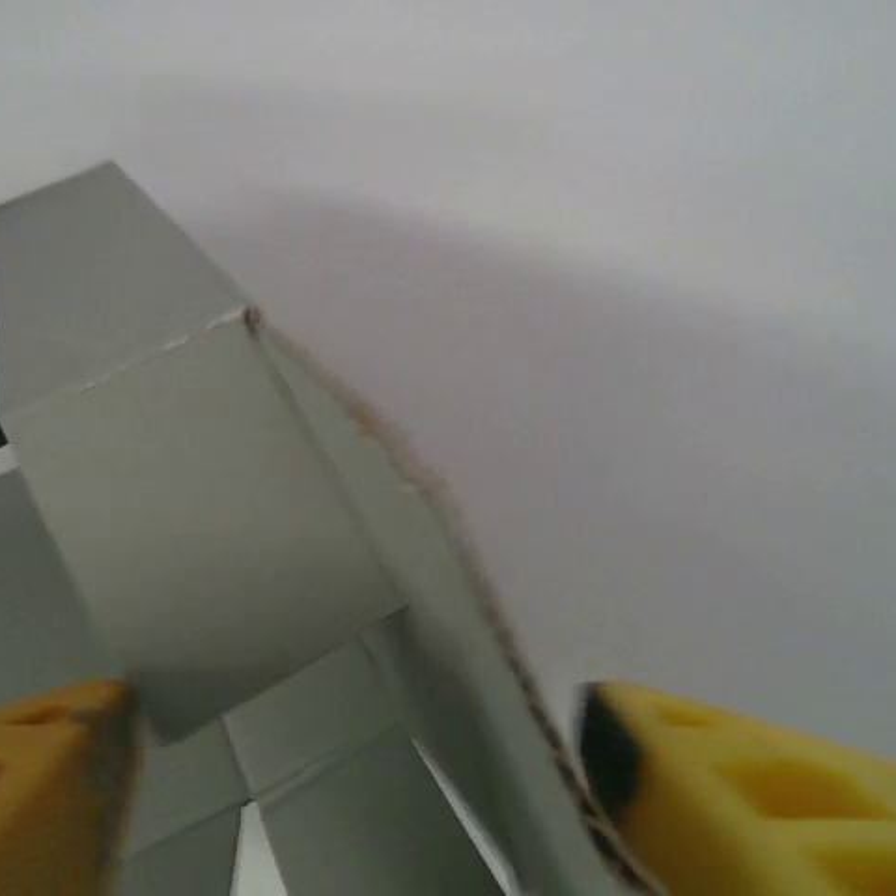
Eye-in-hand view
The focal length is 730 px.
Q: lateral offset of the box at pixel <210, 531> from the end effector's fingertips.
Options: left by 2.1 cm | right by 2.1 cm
left by 2.1 cm
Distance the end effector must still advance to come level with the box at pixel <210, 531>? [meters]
0.019 m
